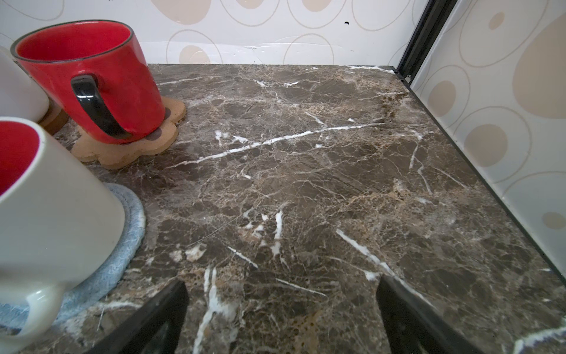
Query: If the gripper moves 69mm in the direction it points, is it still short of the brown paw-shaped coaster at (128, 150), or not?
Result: yes
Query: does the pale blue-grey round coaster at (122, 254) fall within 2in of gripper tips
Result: no
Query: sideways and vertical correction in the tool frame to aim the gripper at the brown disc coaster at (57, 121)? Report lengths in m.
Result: left 0.27m, up 0.04m
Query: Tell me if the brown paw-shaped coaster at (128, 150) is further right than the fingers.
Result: no
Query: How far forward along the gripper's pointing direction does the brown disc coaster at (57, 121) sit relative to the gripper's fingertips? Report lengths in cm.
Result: around 18cm
